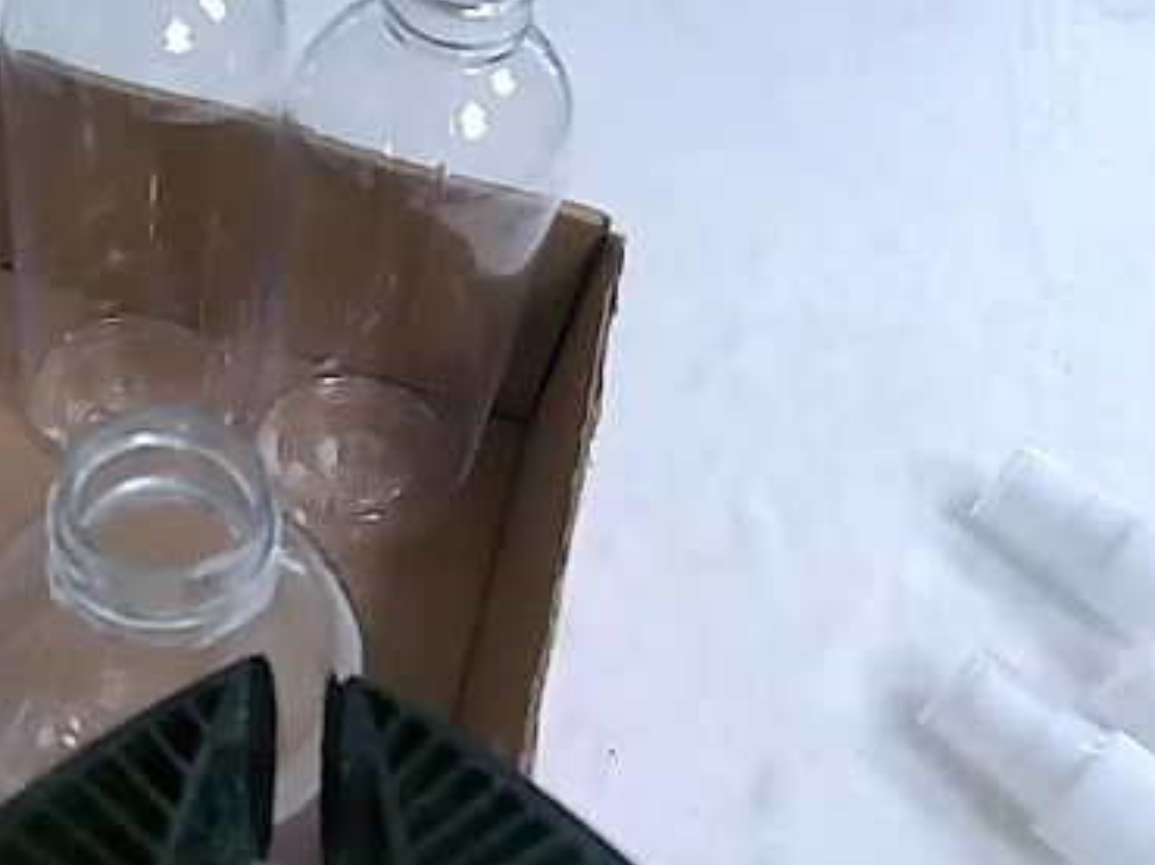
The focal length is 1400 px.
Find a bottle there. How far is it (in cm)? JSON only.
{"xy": [429, 101], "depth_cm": 19.5}
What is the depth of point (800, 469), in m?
0.30
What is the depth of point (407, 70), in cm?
19.5
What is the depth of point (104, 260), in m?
0.25
